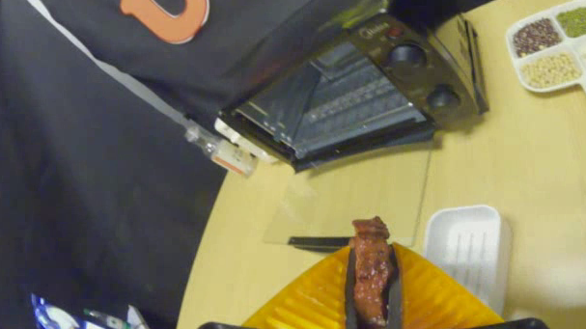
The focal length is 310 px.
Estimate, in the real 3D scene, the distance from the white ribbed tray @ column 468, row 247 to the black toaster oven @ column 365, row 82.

32.9 centimetres

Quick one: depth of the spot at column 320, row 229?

43.9 centimetres

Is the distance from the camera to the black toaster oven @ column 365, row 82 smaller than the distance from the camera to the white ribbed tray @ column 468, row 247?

no

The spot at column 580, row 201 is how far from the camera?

17.4 centimetres

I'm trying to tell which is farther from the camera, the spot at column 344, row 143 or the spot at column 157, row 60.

the spot at column 157, row 60

